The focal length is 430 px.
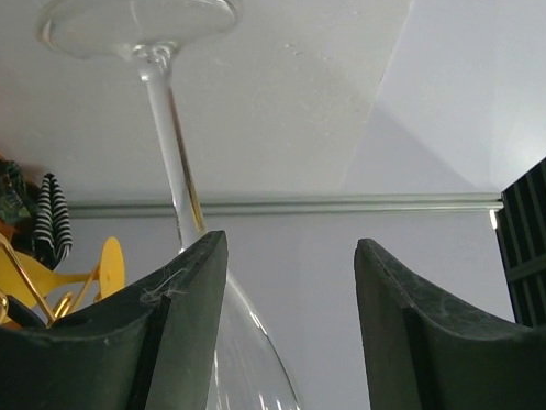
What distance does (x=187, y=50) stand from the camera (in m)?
0.471

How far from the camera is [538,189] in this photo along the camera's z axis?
2214 mm

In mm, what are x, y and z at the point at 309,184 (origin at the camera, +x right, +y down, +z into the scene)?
(70, -40, 818)

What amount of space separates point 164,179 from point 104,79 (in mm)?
284

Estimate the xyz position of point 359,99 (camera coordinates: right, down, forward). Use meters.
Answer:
(0.116, -0.140, 0.564)

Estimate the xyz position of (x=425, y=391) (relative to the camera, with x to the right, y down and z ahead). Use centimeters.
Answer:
(2.5, 3.0, 6.9)

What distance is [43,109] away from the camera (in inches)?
22.16

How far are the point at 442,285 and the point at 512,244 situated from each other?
1.939 metres

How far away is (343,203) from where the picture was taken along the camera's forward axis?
2.885 feet

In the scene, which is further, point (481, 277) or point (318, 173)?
point (481, 277)

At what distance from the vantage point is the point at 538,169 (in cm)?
221.0

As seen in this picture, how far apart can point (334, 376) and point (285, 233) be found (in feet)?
0.933

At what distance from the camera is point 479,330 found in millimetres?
68

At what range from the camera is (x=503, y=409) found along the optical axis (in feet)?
0.165

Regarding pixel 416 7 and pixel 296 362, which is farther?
pixel 296 362

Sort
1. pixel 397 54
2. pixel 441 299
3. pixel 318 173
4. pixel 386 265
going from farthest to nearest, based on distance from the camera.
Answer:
pixel 318 173 → pixel 397 54 → pixel 386 265 → pixel 441 299

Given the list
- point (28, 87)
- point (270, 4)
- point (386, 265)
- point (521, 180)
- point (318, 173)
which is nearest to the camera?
point (386, 265)

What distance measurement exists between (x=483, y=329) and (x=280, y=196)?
79.3 cm

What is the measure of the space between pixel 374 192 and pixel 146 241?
46.4 cm

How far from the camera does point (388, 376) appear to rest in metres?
0.095

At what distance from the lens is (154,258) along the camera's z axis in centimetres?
85.3

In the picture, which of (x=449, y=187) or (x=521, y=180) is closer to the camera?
(x=449, y=187)

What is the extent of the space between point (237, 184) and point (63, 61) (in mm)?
386
